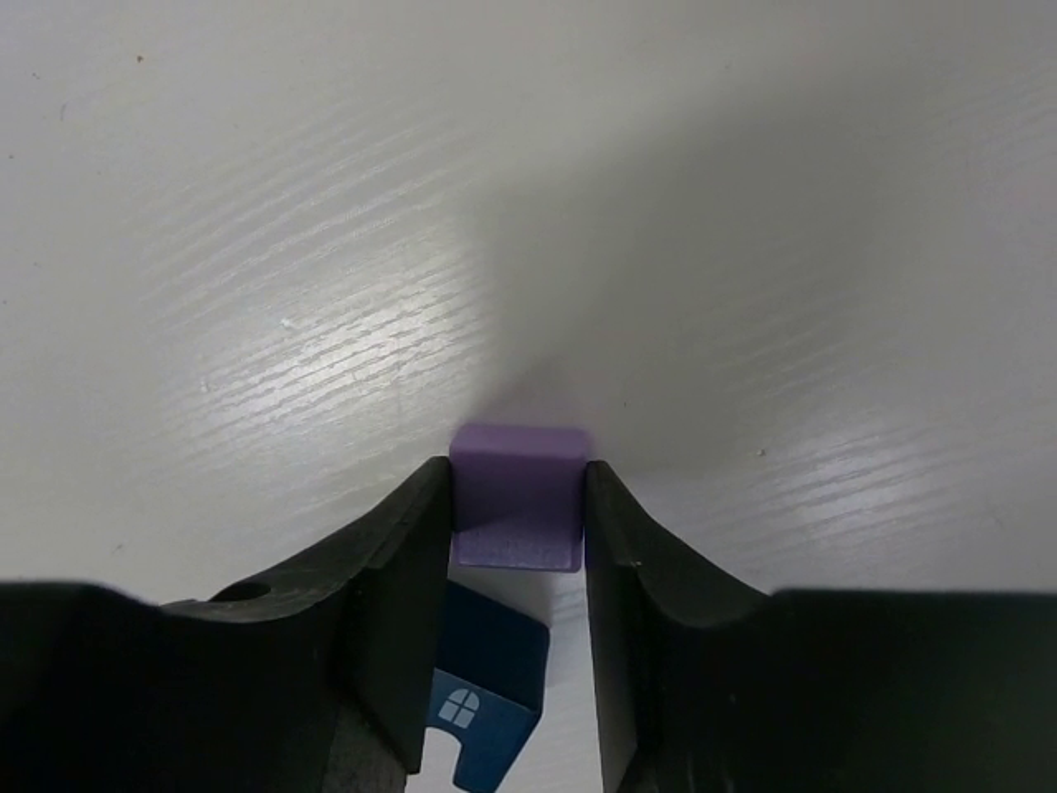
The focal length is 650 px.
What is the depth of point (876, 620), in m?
0.033
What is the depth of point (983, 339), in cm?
13.8
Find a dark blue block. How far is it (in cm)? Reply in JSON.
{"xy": [486, 701], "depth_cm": 14.0}
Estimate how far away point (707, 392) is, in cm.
14.6
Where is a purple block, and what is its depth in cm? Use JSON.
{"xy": [519, 474], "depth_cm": 14.0}
